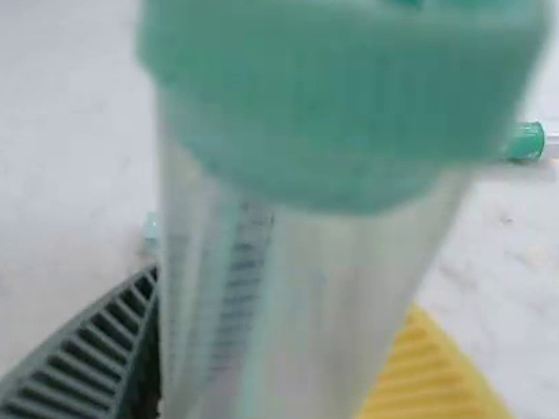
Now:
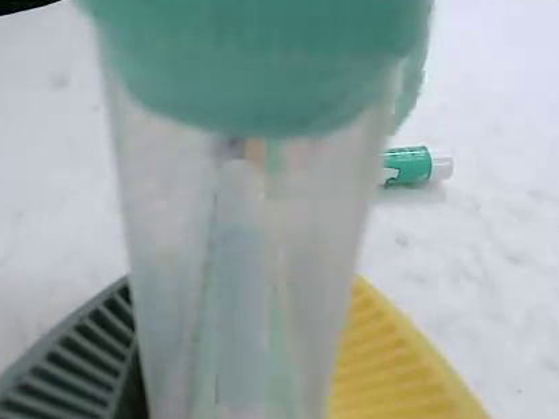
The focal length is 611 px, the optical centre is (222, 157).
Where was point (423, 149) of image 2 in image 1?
[537, 126]
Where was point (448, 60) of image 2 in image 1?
out of view
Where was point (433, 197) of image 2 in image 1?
[543, 175]
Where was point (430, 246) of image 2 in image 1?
[537, 225]
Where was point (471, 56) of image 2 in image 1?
out of view
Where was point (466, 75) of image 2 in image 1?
out of view
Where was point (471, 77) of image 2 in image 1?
out of view
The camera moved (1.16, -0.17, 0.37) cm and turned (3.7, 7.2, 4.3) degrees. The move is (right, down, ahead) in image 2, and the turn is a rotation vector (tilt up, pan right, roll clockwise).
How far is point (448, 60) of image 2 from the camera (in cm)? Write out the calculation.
Same point in image 1: out of view, so can't triangulate
Estimated depth ≈ 42.5 cm
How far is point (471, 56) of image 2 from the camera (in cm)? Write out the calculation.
Same point in image 1: out of view, so can't triangulate
Estimated depth ≈ 42.9 cm
